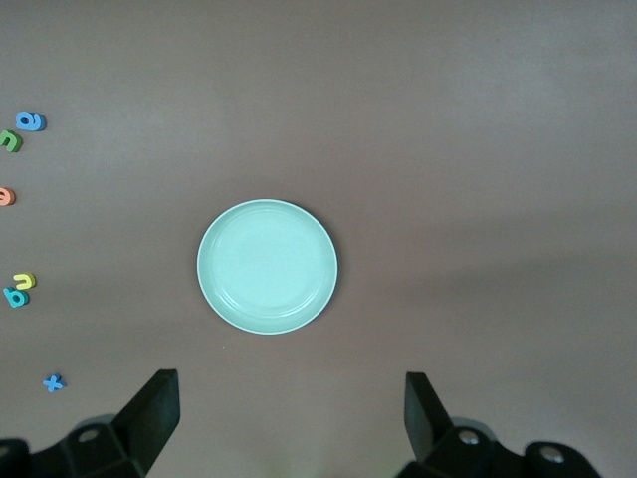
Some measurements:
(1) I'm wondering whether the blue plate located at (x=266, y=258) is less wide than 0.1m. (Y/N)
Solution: N
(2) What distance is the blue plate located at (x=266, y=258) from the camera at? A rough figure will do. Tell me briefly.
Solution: The distance from the camera to the blue plate located at (x=266, y=258) is 0.56m.
